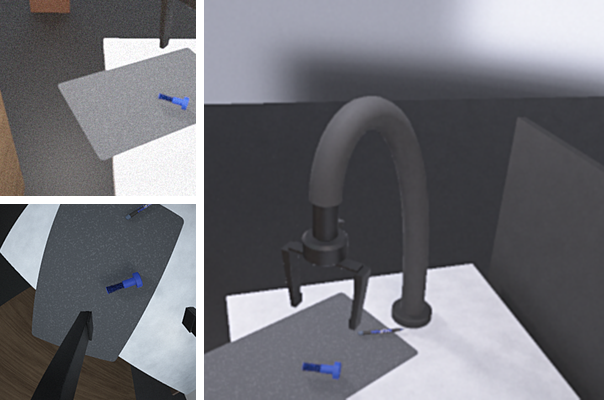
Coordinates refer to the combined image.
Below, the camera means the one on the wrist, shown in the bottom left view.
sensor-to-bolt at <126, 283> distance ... 24.7 centimetres
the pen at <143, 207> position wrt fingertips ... right 3.2 centimetres, up 15.2 centimetres, forward 14.0 centimetres
